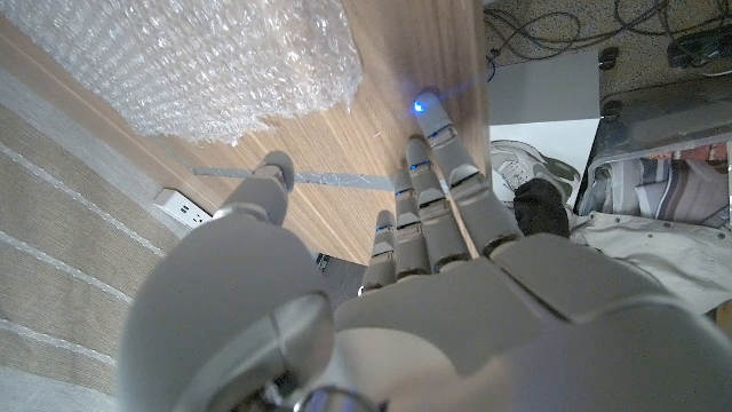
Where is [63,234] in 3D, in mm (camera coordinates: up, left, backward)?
(-39, 595, -510)

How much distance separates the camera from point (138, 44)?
0.203 m

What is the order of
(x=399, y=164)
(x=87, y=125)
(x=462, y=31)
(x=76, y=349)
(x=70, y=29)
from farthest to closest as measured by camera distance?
(x=76, y=349) > (x=87, y=125) > (x=70, y=29) > (x=399, y=164) > (x=462, y=31)

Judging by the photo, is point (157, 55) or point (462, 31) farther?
point (157, 55)

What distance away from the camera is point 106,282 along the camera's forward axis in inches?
22.42

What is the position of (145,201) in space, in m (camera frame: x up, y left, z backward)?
(0.024, 0.521, -0.618)

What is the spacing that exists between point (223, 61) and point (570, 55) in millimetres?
907

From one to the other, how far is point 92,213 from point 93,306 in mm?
186

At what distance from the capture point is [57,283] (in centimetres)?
50.8

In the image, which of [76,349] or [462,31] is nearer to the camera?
[462,31]

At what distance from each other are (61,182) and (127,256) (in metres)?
0.183

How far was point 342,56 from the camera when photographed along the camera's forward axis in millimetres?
144

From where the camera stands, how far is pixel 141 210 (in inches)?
24.08

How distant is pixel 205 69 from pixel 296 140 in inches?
3.19

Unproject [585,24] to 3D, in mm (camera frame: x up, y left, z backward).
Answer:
(442, -574, -651)

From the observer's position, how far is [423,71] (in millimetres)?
135

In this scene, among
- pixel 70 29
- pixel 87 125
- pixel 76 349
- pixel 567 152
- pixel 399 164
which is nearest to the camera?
pixel 399 164

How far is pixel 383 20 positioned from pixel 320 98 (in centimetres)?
6.4

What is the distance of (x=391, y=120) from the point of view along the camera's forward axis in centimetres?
16.7

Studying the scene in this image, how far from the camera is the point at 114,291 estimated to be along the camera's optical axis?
1.907ft

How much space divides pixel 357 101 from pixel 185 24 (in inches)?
4.87

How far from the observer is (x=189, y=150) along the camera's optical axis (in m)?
0.351

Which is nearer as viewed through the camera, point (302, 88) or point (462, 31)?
point (462, 31)
